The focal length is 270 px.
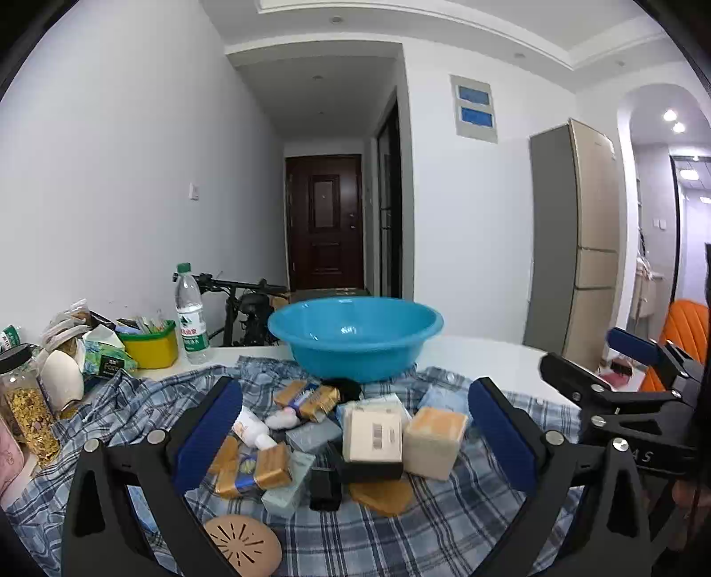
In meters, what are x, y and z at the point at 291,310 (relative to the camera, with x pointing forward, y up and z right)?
(0.601, -0.025, -0.144)

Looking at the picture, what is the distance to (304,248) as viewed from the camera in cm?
429.7

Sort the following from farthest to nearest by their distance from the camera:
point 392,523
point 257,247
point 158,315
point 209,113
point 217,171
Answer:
point 257,247 → point 217,171 → point 209,113 → point 158,315 → point 392,523

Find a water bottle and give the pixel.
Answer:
(191, 315)

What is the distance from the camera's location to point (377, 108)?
94.56 inches

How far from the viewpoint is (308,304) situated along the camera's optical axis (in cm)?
65.4

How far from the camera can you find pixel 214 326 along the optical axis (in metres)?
1.549

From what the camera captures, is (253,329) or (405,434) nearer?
(405,434)

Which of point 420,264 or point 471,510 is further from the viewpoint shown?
point 420,264

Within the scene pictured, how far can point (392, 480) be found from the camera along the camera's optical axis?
23.8 cm

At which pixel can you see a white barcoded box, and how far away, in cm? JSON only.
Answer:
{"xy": [373, 433], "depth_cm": 23.9}

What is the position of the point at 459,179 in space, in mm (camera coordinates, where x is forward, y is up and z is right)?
(1546, 776, 672)

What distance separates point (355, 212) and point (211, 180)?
296.6cm

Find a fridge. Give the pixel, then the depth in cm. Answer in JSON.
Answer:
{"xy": [578, 249], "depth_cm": 122.3}

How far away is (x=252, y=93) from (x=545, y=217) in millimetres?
2749

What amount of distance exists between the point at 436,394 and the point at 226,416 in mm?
343

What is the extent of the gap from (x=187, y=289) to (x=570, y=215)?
1.913 m

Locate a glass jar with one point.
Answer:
[27, 409]

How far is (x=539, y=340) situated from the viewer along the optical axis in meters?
1.670

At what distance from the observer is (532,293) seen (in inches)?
68.87

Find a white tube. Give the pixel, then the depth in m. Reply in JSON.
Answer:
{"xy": [251, 428], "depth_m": 0.300}

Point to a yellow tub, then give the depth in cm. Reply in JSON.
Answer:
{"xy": [149, 344], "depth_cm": 46.3}

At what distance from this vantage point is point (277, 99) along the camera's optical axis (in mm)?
2242
